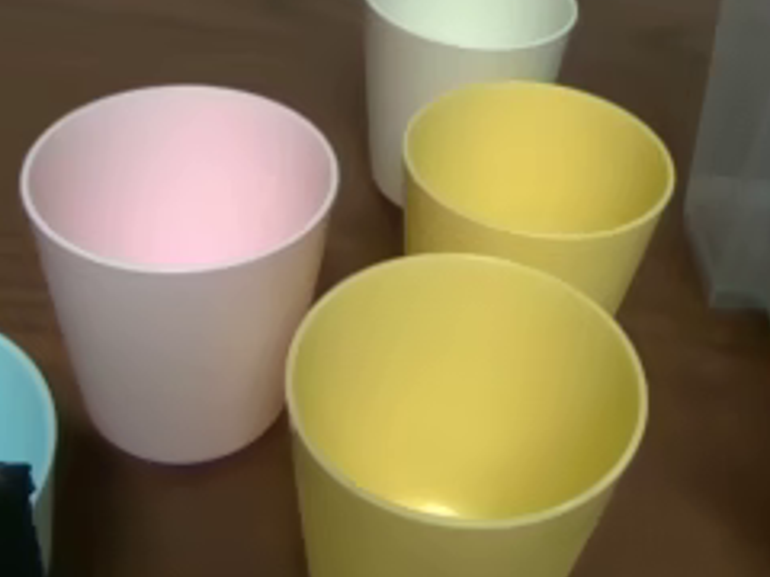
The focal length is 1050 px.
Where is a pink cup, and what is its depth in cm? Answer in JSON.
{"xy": [178, 184], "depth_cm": 29.5}
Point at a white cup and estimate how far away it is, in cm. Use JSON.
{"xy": [470, 11], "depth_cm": 38.9}
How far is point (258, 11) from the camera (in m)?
0.498
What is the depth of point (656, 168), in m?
0.297
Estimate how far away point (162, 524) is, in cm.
26.9
